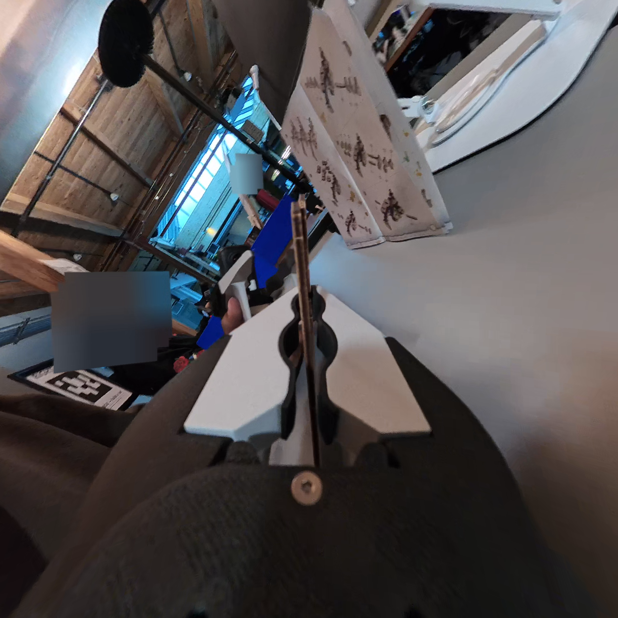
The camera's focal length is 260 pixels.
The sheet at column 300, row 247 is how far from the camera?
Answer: 3.7 in
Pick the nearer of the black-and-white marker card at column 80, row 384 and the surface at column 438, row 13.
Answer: The black-and-white marker card at column 80, row 384
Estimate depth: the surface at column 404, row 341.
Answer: 6.7 in
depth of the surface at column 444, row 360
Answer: 5.4 in
